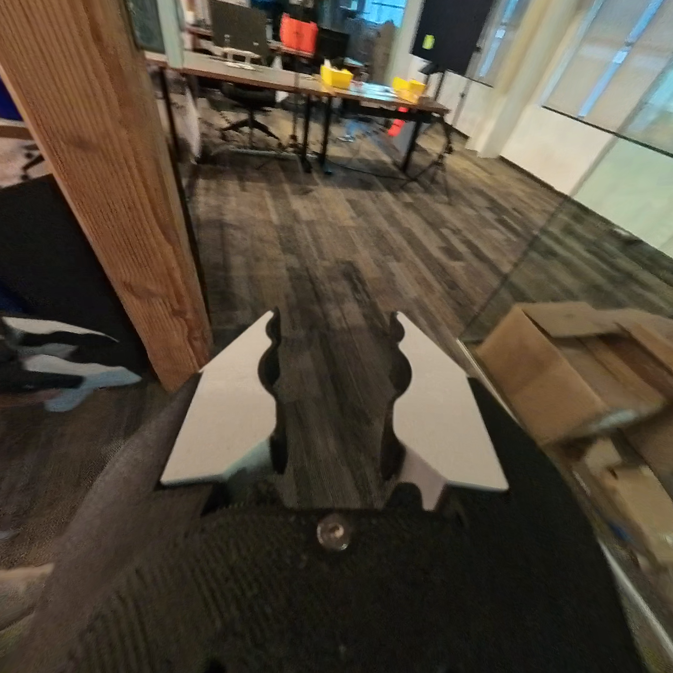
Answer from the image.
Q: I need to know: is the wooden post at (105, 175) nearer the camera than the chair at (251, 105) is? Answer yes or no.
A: Yes.
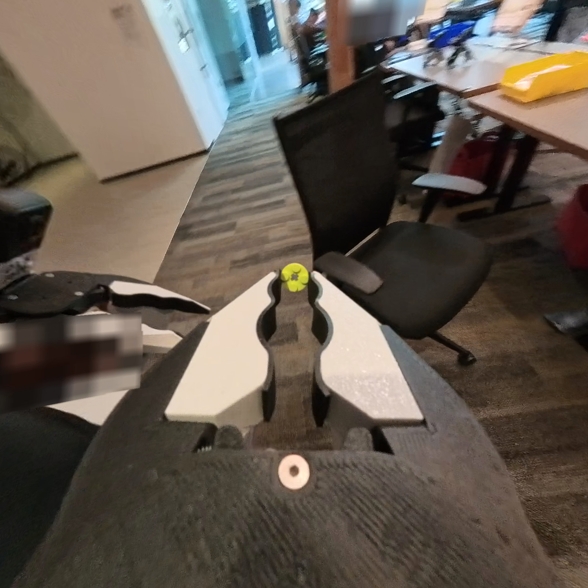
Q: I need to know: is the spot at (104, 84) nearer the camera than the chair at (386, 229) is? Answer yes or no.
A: No.
